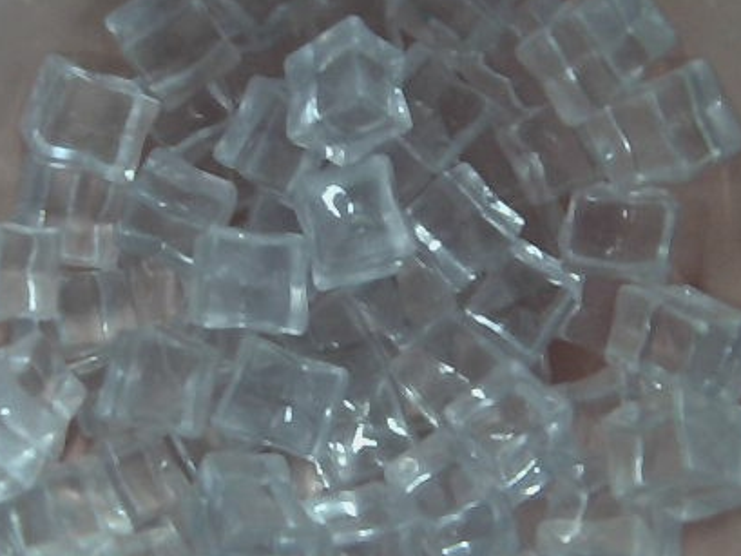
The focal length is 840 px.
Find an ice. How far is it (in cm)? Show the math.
Pixel: (86, 122)
Endpoints: (29, 99), (143, 139)
Span in pixels = √((143 − 29)² + (139 − 99)²) = 121 px
Actual span ≈ 2.7 cm
Depth = focal length × actual span / span in pixels = 840 × 2.7 / 121 = 18.7 cm
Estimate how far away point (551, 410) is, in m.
0.194
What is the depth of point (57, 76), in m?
0.193
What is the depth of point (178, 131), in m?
0.208
